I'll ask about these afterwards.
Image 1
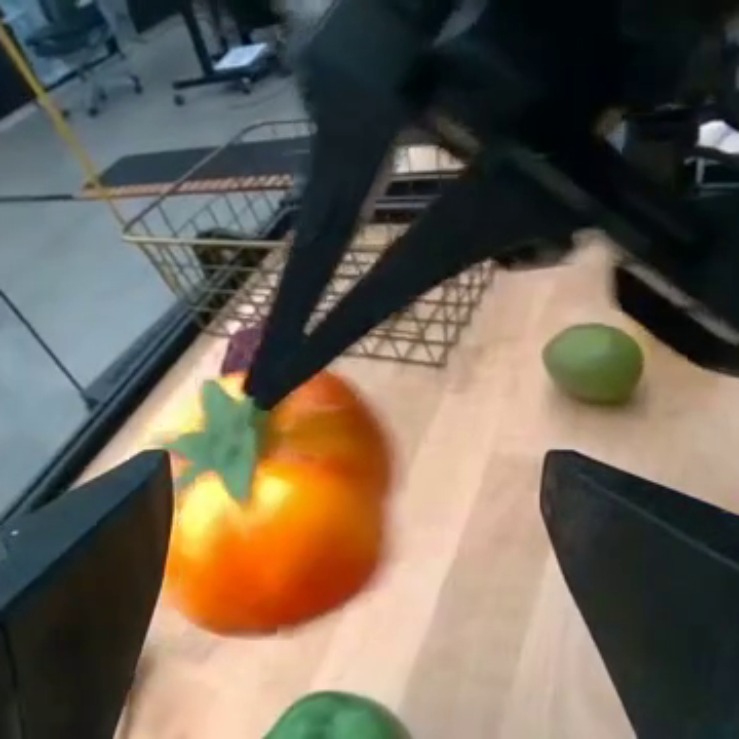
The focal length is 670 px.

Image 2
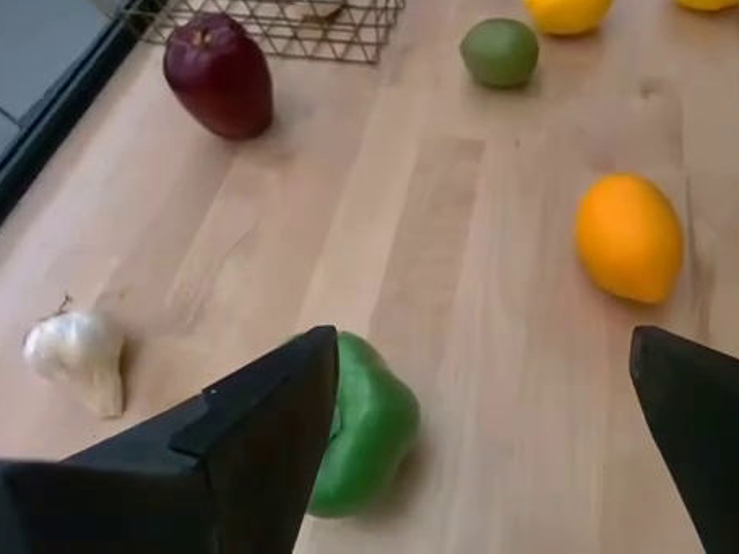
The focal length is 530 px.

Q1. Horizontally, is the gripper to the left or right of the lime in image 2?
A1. Left.

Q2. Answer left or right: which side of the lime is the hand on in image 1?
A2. Left.

